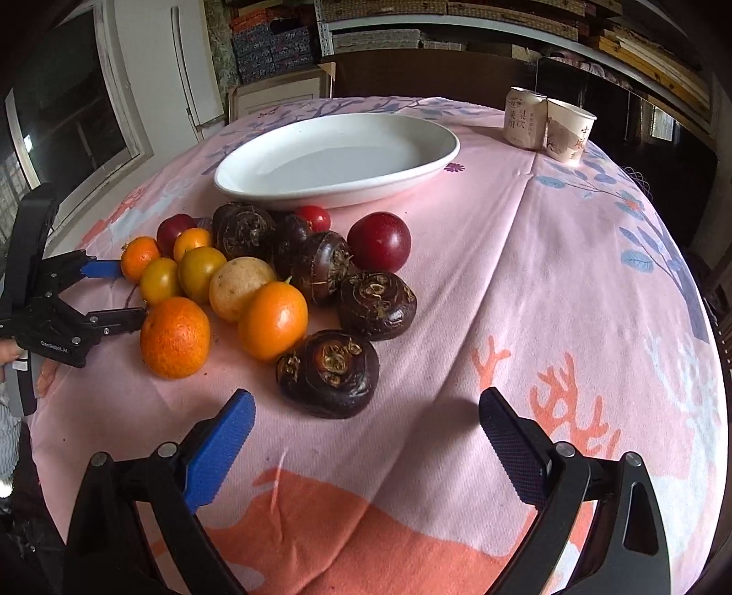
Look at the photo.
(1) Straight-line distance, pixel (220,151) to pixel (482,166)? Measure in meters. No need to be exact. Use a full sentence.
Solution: The straight-line distance between pixel (220,151) and pixel (482,166) is 0.44 meters.
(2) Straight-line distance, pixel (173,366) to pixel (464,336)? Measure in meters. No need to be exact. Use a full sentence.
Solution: The straight-line distance between pixel (173,366) and pixel (464,336) is 0.15 meters.
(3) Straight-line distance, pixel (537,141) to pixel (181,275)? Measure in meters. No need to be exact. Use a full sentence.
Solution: The straight-line distance between pixel (537,141) and pixel (181,275) is 0.44 meters.
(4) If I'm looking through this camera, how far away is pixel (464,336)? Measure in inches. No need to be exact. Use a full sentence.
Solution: The distance between the lens and pixel (464,336) is 6 inches.
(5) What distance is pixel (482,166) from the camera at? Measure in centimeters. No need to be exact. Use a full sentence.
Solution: The camera sees pixel (482,166) at a depth of 26 centimeters.
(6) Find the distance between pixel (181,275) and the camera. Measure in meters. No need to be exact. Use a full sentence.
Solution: Relative to the camera, pixel (181,275) sits at a depth of 0.16 meters.
